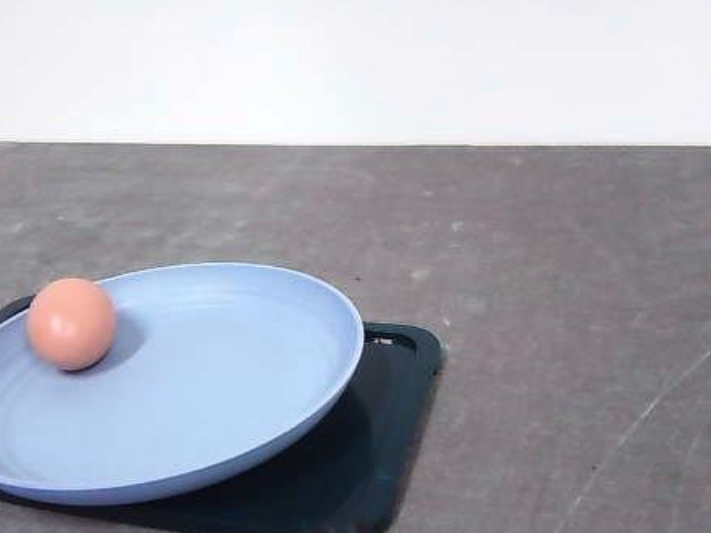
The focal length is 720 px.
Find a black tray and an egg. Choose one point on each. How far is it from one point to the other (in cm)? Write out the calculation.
Black tray: at (335, 477), depth ≈ 30.2 cm
Egg: at (72, 320), depth ≈ 36.1 cm
Offset in the image plane ≈ 14.8 cm
Depth offset = 36.1 - 30.2 = 5.9 cm
Straight-line distance = √(offset in the image plane² + depth offset²) = √(14.8² + 5.9²) = 15.9 cm
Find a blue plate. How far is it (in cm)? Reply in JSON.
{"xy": [229, 357], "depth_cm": 37.9}
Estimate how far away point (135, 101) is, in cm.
74.1
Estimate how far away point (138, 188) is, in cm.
64.2
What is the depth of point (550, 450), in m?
0.317
